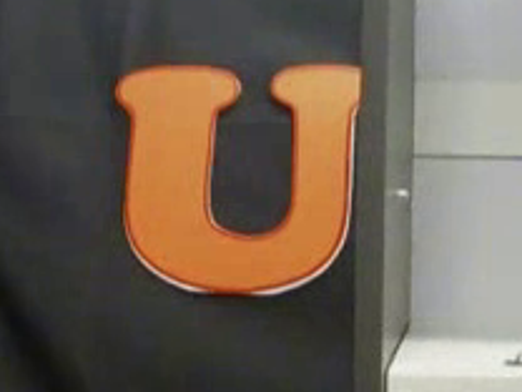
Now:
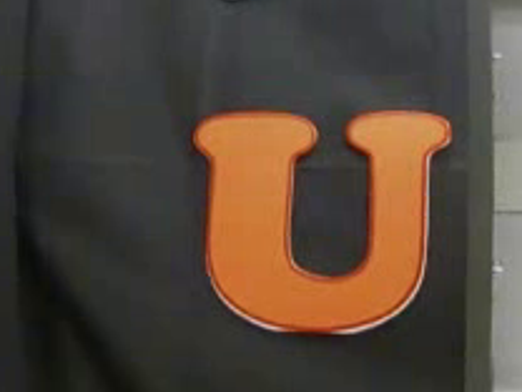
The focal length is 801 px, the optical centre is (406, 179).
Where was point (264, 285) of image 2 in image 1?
[183, 243]
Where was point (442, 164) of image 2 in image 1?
[366, 117]
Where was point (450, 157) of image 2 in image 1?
[373, 108]
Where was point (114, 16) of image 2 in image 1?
out of view
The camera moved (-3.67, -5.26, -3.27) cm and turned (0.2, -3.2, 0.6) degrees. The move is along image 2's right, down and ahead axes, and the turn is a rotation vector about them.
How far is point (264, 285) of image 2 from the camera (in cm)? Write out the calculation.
Match in image 1: (183, 243)
Lens distortion: too large to triangulate
Depth ≈ 93.0 cm
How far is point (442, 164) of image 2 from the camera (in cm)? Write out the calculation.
Match in image 1: (366, 117)
Lens distortion: too large to triangulate
Depth ≈ 91.1 cm
